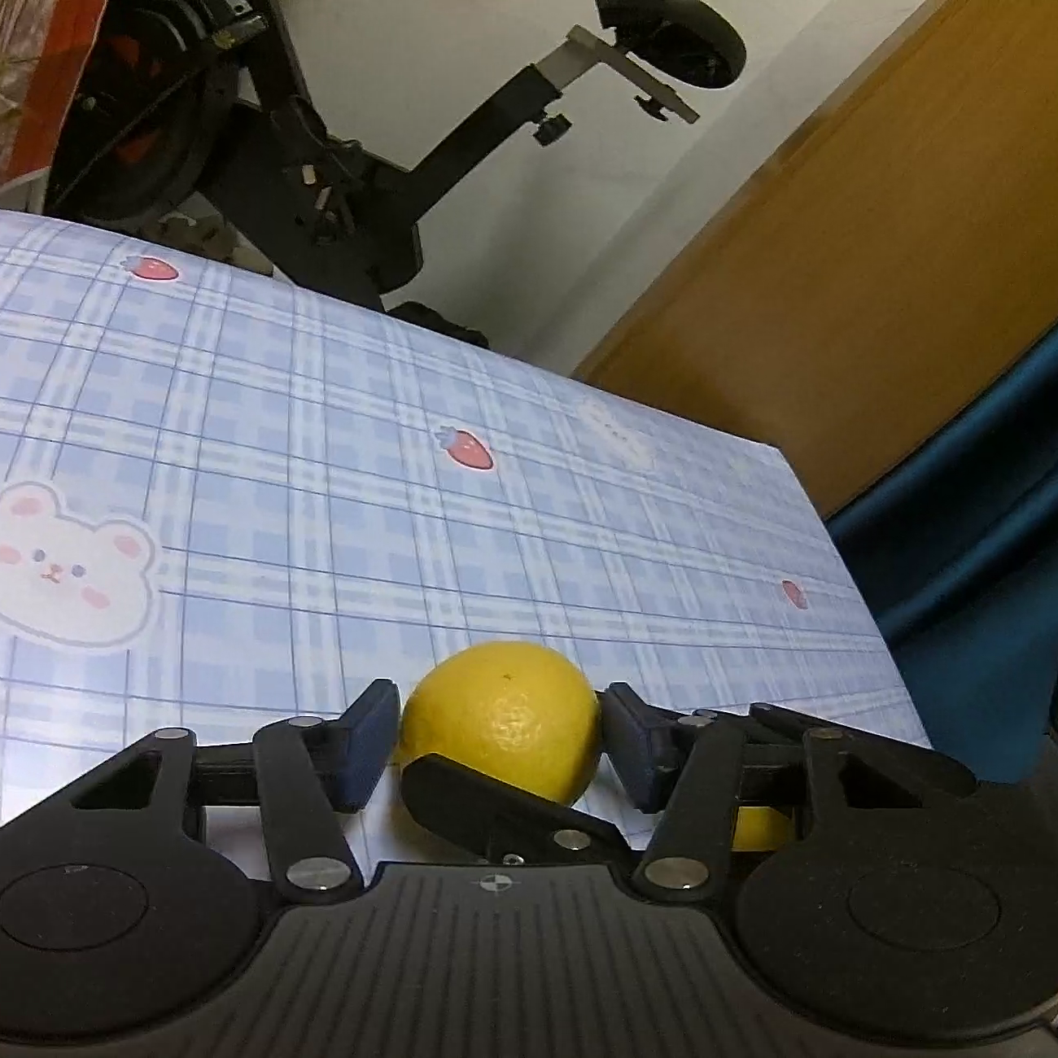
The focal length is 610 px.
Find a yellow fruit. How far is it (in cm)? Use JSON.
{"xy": [510, 710], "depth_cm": 13.4}
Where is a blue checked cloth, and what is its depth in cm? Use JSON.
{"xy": [294, 449], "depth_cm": 21.4}
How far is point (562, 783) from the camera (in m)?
0.132
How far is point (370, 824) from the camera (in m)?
0.152
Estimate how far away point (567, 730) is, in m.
0.136
